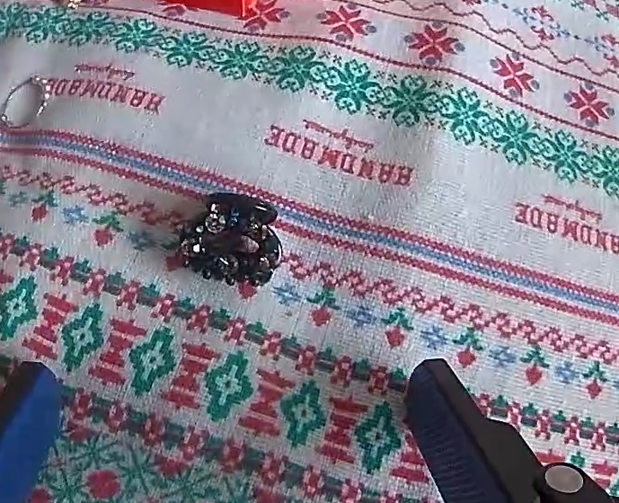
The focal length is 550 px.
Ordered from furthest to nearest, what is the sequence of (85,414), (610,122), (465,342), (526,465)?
(610,122), (465,342), (85,414), (526,465)

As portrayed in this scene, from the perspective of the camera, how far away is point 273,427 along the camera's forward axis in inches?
4.53

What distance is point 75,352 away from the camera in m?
0.116

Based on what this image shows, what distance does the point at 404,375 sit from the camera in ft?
0.415

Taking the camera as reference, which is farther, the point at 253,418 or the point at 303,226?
the point at 303,226

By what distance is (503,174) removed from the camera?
14.8 centimetres

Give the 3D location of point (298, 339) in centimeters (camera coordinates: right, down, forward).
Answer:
(-0.2, 2.0, 12.7)

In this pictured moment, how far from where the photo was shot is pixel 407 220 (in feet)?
0.461

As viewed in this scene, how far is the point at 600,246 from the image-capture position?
0.466ft

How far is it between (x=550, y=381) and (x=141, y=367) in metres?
0.100

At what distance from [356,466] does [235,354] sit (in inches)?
1.45

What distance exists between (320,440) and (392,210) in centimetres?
6.0

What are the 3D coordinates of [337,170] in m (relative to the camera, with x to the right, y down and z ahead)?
(0.008, -0.021, 0.146)

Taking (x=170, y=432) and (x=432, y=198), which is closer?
(x=170, y=432)

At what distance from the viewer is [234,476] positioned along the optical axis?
0.353 feet

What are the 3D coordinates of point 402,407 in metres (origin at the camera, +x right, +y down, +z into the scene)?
(0.022, 0.036, 0.123)

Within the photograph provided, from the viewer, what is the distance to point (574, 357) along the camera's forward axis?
0.132 metres

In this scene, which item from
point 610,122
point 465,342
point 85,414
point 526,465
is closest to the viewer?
point 526,465

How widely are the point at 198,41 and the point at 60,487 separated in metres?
0.131

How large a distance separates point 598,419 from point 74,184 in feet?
0.496

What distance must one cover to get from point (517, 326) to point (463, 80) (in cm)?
7.3

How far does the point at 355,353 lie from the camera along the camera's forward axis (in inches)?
5.01
